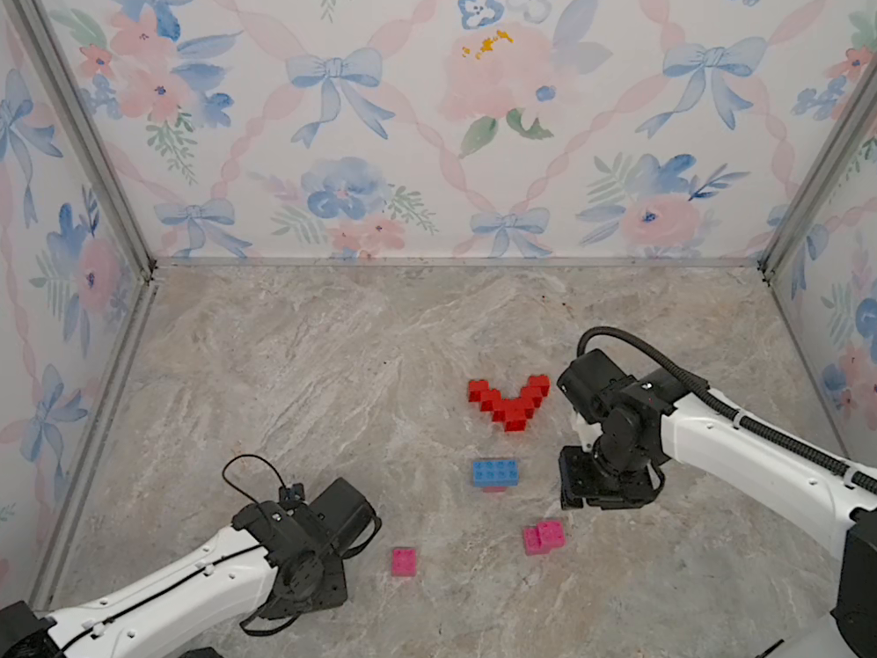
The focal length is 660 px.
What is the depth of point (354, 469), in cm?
97.0
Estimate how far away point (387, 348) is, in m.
1.11
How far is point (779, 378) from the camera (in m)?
1.08
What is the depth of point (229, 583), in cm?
54.3
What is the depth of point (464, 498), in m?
0.94
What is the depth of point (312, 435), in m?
1.00
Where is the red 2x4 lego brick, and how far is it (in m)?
(505, 408), 1.009 m
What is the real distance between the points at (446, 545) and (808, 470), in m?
0.51
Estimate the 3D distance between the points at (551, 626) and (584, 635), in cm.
4.2
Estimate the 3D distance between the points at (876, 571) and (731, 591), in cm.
47.2
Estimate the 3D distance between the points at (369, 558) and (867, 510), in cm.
59.5
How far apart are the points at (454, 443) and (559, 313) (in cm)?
32.6
